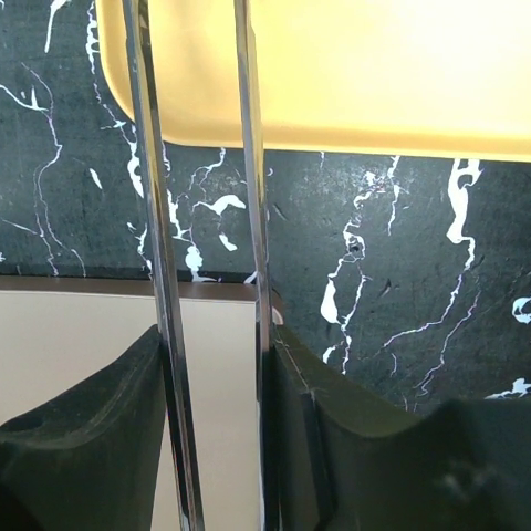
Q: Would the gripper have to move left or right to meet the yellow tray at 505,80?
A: Right
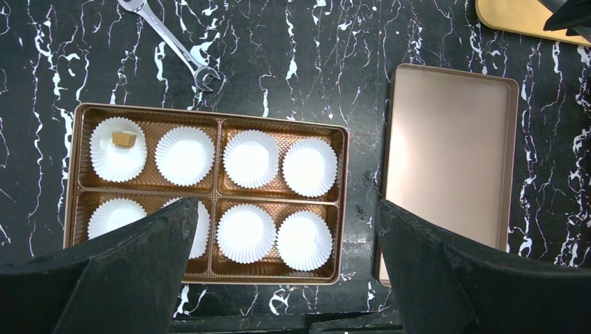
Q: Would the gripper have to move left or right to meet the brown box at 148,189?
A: Left
